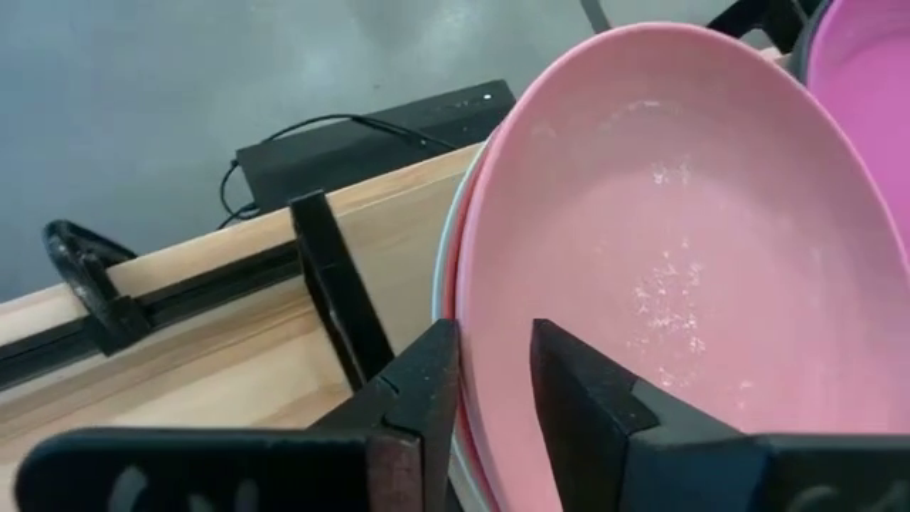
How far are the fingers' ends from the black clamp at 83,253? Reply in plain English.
Distance from the fingertips to the black clamp at 83,253: 25.9 cm.
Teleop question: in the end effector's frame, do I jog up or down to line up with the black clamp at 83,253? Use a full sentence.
Move the gripper down.
